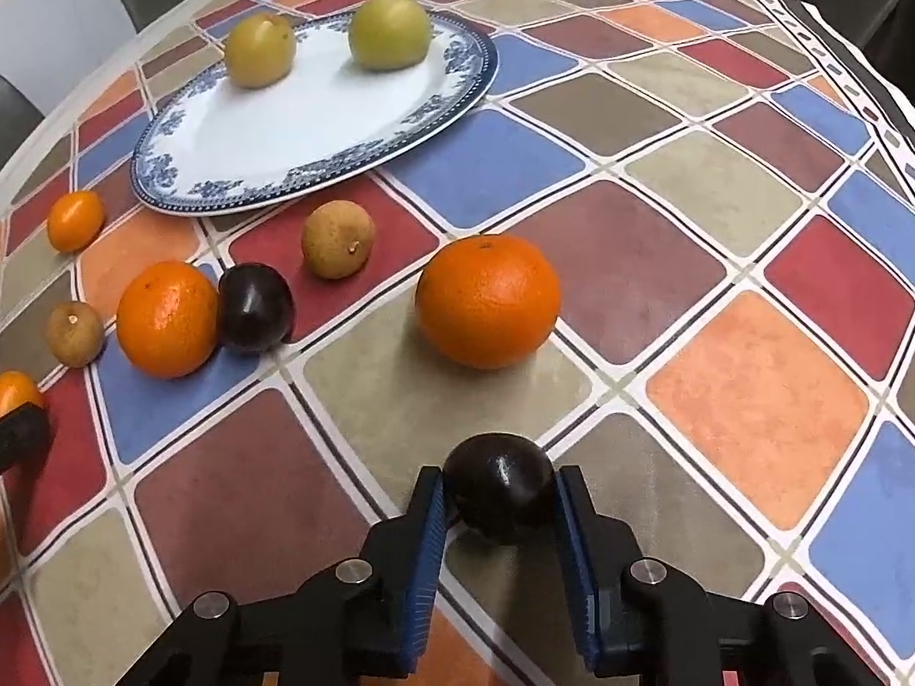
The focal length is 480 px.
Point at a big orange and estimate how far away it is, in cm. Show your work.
Position in the image: (489, 294)
Opposite edges: (415, 301), (560, 301)
Size in the image = 560 - 415 = 145 px
Physical size ~ 4.0 cm
Depth = focal length * physical size / size in the image = 480 * 4.0 / 145 = 13.2 cm
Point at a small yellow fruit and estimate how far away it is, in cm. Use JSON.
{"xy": [337, 237], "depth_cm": 15.0}
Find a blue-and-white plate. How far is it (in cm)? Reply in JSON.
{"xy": [224, 149], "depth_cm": 20.9}
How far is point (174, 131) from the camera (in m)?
0.219
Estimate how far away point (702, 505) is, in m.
0.125
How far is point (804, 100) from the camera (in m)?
0.248
